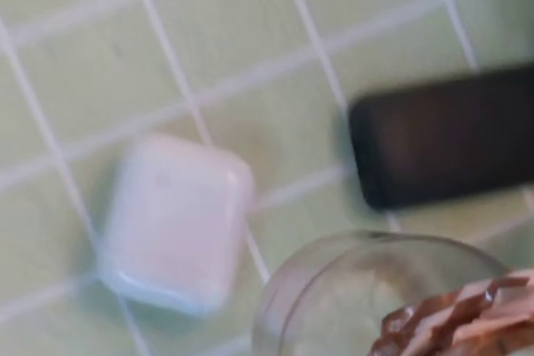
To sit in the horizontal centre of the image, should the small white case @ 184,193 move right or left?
right
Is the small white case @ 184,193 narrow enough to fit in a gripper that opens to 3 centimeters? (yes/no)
no
